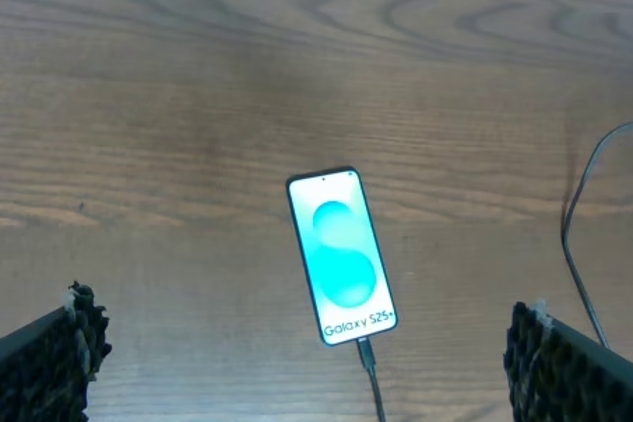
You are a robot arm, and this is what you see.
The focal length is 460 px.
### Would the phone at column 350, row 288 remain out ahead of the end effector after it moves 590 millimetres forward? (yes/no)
No

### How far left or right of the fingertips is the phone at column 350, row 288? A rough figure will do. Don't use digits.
Right: thirty-nine millimetres

